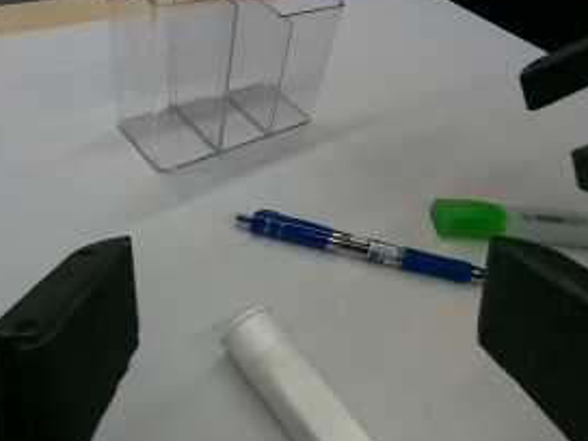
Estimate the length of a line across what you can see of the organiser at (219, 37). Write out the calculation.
True size: about 12.9 cm
Edges: (115, 70), (323, 70)
Size in pixels = 323 - 115 = 208 px
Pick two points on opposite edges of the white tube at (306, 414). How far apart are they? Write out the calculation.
True size: about 2.1 cm
Edges: (288, 429), (332, 394)
Size in pixels = sqrt((332 - 288)^2 + (429 - 394)^2) = 56 px
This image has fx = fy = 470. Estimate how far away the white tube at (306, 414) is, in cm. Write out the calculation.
Depth = focal length * true size / size in pixels = 470 * 2.1 / 56 = 17.6 cm
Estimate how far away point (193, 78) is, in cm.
24.5
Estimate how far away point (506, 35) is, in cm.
52.7
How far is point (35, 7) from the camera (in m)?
0.439
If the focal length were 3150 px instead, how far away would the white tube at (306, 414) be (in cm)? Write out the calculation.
Depth = focal length * true size / size in pixels = 3150 * 2.1 / 56 = 118.1 cm
